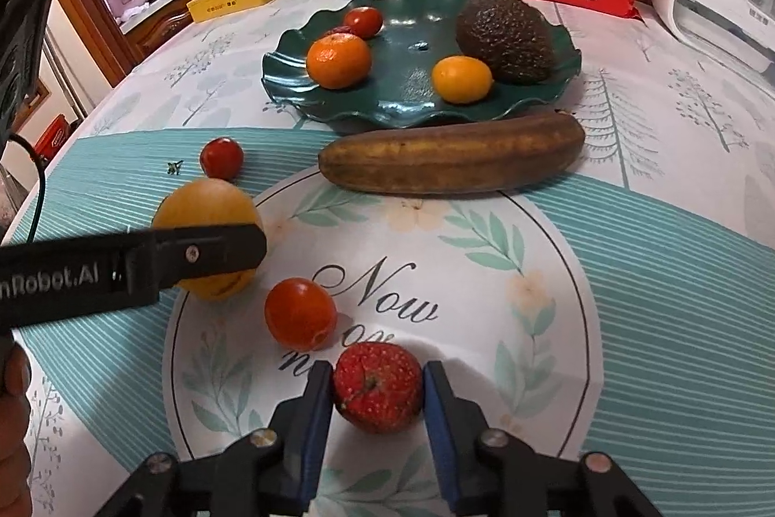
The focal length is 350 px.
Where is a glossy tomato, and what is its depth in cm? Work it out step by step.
Position in the image: (301, 313)
Opposite edges: (263, 307), (337, 321)
Size in the image = √((337 - 263)² + (321 - 307)²) = 75 px
True size ≈ 3.0 cm
Distance = focal length · true size / size in the image = 350 · 3.0 / 75 = 14.0 cm
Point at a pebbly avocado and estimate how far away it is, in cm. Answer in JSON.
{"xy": [506, 38], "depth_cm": 16.8}
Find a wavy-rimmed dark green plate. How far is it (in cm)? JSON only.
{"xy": [417, 77], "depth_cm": 21.6}
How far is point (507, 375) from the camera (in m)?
0.126
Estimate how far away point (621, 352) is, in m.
0.120
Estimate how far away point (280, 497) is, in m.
0.064
